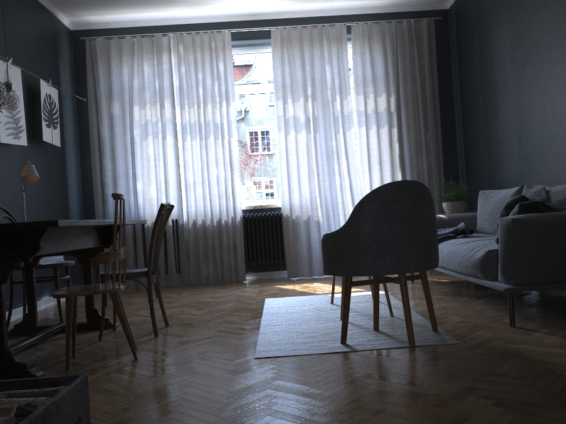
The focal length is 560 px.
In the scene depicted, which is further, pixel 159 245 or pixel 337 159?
pixel 337 159

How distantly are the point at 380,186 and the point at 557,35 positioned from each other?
91.7 inches

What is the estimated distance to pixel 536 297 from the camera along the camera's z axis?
3.83m

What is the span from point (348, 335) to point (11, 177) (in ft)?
10.7

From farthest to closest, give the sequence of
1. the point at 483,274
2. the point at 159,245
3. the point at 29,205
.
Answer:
the point at 29,205 → the point at 159,245 → the point at 483,274

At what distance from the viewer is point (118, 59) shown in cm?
613

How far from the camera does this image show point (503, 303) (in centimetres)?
368

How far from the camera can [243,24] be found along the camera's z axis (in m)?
6.33

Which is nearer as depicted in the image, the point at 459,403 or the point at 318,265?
the point at 459,403

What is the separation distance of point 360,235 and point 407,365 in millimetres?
658

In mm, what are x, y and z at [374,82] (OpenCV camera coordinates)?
(1012, -1427, 6122)

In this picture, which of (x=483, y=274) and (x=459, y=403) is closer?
(x=459, y=403)

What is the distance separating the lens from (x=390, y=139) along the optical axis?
6127 mm

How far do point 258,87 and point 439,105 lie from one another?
208cm

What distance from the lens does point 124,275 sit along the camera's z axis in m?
2.94

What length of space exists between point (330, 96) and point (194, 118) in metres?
1.52

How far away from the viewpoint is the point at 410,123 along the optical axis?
6128mm

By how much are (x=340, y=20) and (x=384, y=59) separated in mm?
709

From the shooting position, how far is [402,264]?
2.69 metres

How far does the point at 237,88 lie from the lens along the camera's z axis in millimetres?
6512

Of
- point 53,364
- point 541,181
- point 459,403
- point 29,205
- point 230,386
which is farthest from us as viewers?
point 29,205

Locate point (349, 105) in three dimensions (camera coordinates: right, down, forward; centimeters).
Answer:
(74, -118, 615)

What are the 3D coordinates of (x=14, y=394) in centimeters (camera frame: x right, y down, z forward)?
(-59, 40, 123)
